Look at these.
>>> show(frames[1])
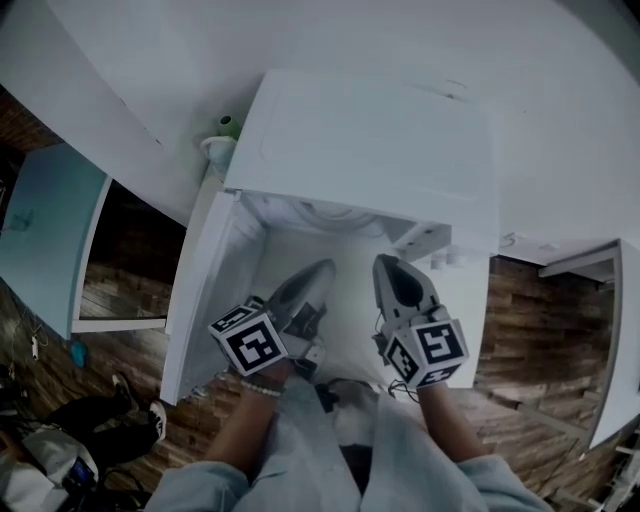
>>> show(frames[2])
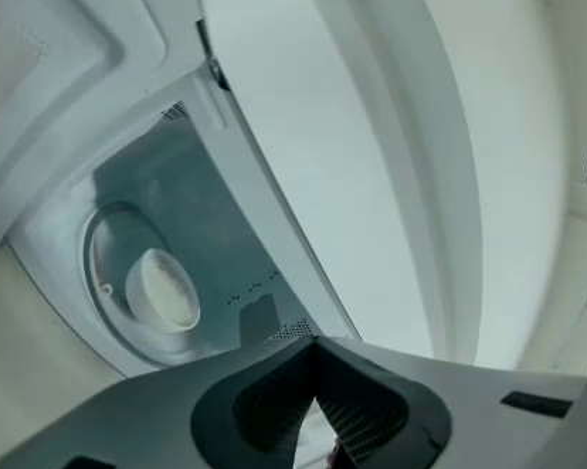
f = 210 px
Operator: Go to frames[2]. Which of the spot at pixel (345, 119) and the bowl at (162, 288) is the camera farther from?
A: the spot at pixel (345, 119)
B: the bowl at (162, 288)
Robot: A
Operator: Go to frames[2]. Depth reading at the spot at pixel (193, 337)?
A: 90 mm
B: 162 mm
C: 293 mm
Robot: C
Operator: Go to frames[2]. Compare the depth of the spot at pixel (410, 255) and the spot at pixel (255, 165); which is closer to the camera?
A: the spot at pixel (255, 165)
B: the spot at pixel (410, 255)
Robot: A
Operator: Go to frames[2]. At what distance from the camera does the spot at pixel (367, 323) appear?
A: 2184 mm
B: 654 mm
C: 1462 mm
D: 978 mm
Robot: B
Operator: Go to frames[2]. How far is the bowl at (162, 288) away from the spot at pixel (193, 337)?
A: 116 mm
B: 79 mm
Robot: A
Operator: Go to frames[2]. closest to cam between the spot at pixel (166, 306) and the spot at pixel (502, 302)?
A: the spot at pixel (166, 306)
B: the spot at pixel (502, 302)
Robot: A
